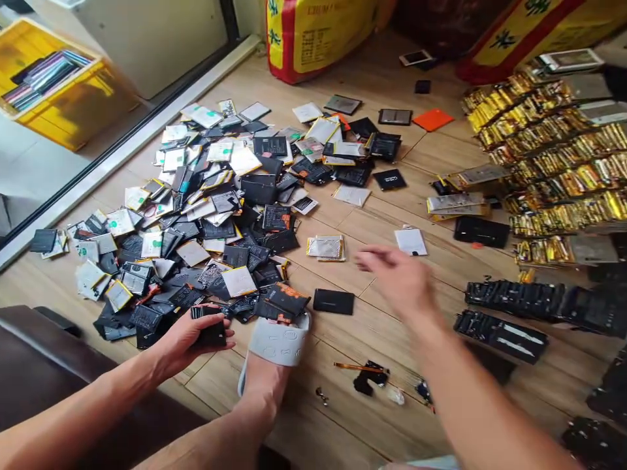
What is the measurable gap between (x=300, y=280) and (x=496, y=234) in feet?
1.575

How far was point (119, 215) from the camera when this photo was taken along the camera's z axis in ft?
1.488

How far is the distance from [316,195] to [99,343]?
2.498 feet

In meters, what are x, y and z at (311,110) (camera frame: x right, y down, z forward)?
(-0.011, -0.475, 0.602)

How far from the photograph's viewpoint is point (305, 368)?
1.504 ft

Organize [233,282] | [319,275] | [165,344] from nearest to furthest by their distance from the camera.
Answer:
1. [165,344]
2. [233,282]
3. [319,275]

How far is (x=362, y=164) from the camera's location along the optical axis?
1.915 feet

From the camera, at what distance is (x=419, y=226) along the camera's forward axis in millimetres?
580

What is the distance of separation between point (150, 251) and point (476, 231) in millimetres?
804

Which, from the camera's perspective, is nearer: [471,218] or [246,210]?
[246,210]

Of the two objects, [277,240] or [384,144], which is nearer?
[277,240]

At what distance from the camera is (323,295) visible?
1.643 ft

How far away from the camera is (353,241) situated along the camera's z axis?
1.783ft

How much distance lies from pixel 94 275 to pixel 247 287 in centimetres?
42.3

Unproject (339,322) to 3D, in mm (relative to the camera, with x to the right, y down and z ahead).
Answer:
(55, 266, 498)

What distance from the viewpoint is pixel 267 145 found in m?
0.508

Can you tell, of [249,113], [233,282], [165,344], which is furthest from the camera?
[249,113]

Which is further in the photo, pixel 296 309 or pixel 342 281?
pixel 342 281

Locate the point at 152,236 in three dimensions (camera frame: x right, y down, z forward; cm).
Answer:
(-41.9, 0.5, 45.2)

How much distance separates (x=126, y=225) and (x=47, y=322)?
0.366 m

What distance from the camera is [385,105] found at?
0.638 metres

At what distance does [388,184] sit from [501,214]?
282 millimetres

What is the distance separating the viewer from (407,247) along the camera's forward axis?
1.828 ft
